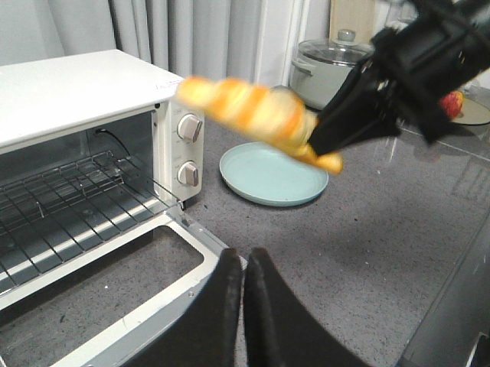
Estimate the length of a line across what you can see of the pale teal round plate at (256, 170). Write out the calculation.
Real span ≈ 18.5 cm
Edge pixels: (222, 156), (314, 197)
Apparent span = √((314 - 222)² + (197 - 156)²) = 101 px
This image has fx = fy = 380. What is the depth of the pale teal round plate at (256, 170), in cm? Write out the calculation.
Depth = focal length × real span / apparent span = 380 × 18.5 / 101 = 69.6 cm
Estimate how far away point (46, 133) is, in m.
0.358
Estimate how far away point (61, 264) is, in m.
0.429
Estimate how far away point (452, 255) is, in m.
0.569
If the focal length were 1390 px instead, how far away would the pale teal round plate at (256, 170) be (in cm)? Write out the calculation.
Depth = focal length × real span / apparent span = 1390 × 18.5 / 101 = 254.6 cm
